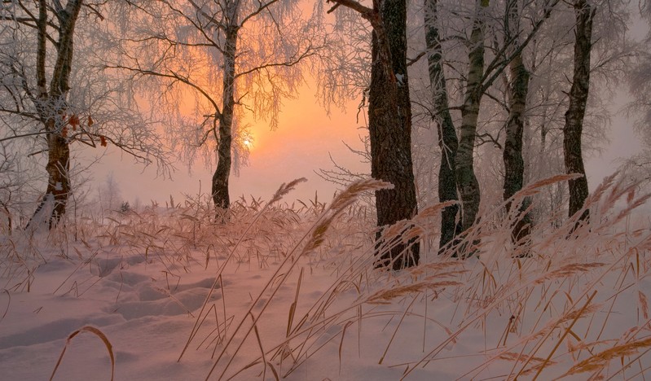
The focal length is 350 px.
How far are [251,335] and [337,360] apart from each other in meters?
0.50

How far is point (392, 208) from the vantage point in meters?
3.46

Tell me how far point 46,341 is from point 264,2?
9.55 metres

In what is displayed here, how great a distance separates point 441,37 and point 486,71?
1.41 m

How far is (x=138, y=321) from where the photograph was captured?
6.06ft

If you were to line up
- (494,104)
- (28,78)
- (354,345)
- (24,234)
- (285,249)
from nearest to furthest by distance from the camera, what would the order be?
(354,345)
(24,234)
(285,249)
(28,78)
(494,104)

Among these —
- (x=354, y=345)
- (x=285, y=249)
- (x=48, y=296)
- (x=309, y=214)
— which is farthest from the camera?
(x=309, y=214)

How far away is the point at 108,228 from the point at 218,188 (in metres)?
3.74

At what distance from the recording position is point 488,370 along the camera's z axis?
138cm

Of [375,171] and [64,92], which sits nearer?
[375,171]

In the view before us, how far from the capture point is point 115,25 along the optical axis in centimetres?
891

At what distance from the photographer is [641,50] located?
9.81m

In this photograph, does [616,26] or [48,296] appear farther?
[616,26]

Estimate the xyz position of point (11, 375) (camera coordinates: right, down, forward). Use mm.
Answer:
(-1119, 661, 1265)

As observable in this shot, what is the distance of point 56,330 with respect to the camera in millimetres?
1733

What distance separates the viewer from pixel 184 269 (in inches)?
123

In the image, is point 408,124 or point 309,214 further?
point 309,214

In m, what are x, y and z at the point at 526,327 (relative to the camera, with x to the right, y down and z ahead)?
(1.05, 0.72, 1.86)

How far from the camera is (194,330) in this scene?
1485 mm

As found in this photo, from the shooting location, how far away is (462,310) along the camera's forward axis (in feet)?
6.93

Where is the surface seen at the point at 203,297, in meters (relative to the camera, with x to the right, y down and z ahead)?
(-0.81, 0.71, 2.35)

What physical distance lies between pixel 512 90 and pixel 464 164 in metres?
1.74

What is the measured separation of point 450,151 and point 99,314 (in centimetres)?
474
